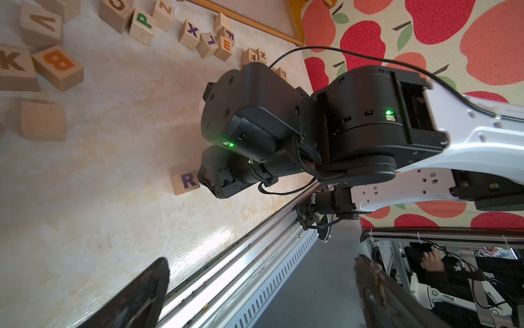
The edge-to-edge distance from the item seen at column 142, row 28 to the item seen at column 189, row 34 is 50 mm.
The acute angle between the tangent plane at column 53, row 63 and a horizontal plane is 3°.
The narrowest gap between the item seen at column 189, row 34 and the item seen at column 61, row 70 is 176 mm.
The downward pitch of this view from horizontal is 43°.
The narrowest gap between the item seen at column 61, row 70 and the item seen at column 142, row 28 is 102 mm.
